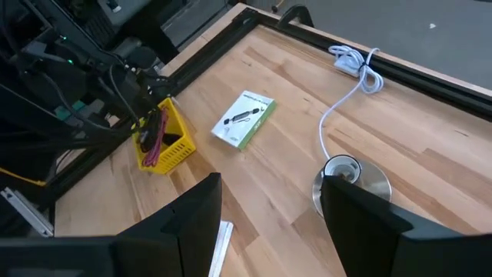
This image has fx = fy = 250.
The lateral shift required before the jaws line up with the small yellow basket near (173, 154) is 16.6 centimetres left.
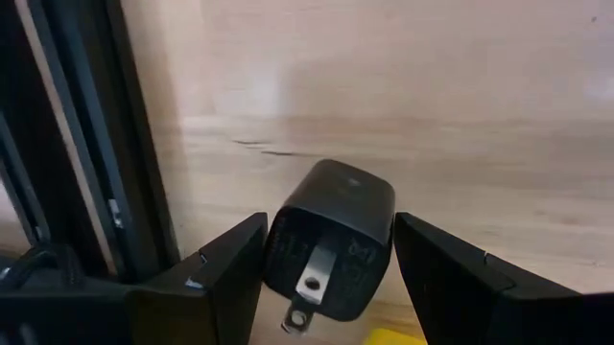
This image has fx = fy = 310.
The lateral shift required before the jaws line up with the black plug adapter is 0.4 centimetres left.
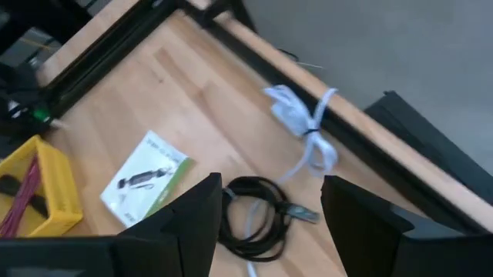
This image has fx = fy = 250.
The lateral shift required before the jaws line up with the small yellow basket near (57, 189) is 28.7 centimetres left.
